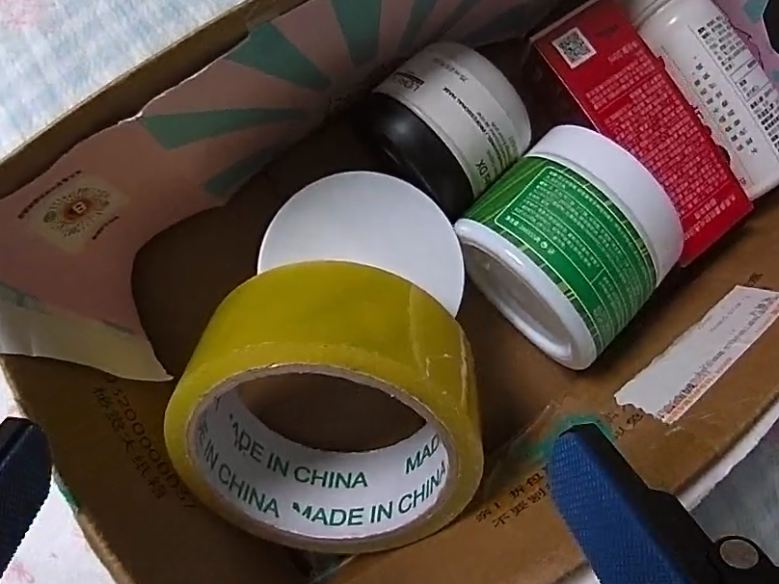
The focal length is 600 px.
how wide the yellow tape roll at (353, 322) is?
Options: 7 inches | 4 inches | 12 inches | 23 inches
4 inches

